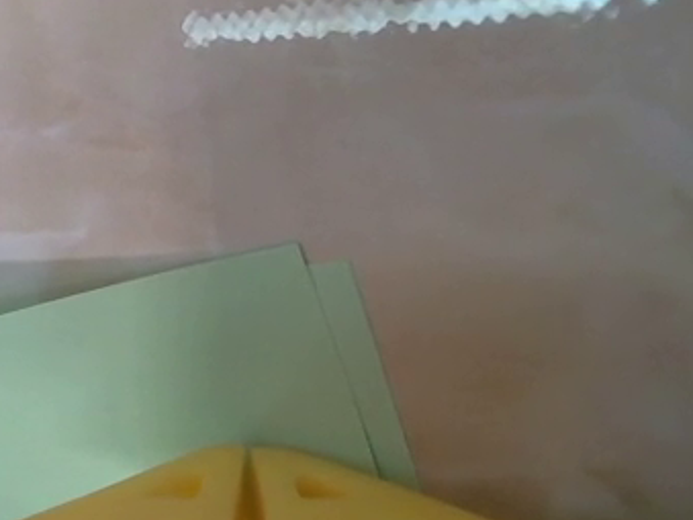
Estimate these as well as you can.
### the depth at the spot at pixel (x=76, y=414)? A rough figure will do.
4 in

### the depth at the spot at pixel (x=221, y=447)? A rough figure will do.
3 in

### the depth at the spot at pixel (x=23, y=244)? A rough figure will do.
4 in

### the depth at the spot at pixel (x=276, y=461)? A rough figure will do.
3 in

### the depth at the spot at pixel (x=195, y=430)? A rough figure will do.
4 in

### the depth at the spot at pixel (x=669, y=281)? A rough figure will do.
3 in

